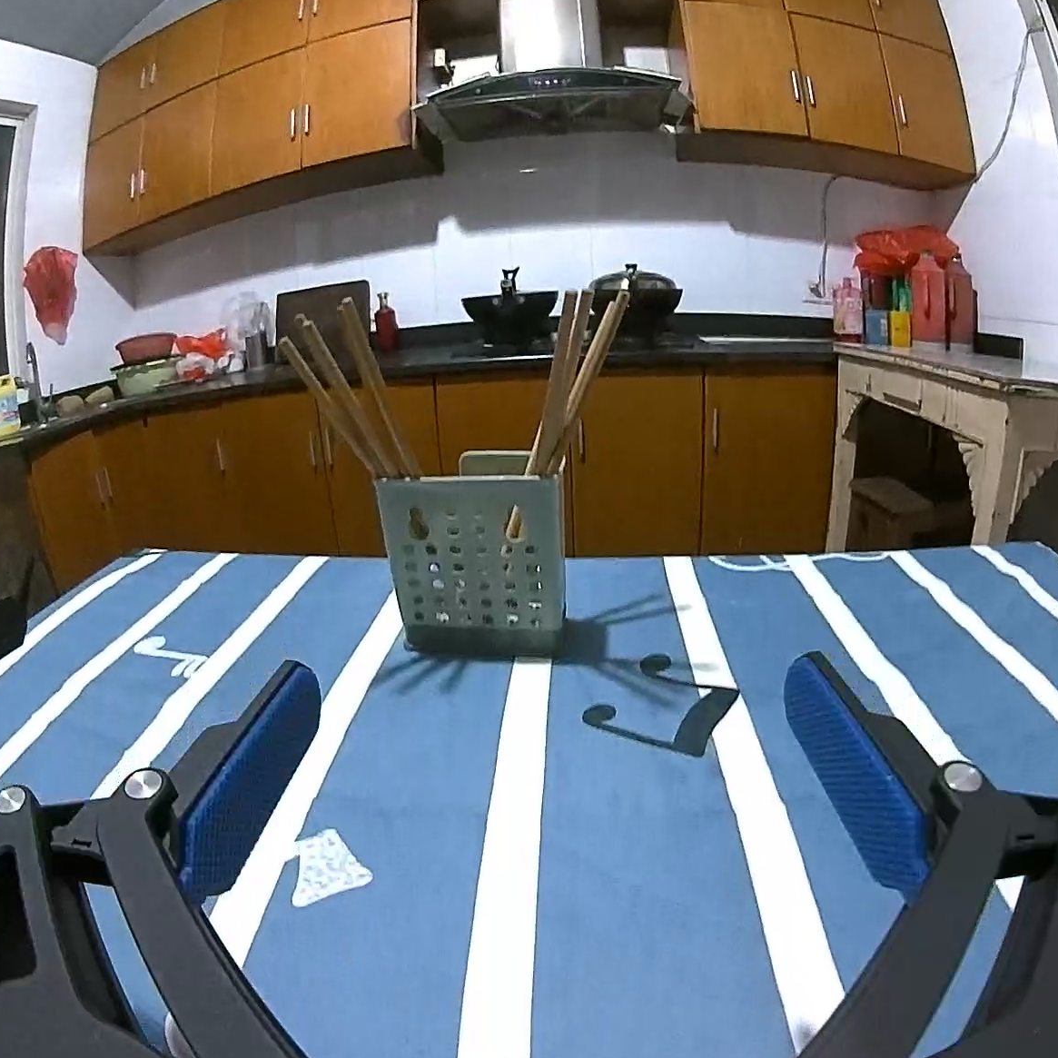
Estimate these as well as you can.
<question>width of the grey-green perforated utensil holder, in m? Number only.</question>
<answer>0.132</answer>
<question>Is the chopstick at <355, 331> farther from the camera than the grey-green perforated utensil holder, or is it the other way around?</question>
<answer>grey-green perforated utensil holder</answer>
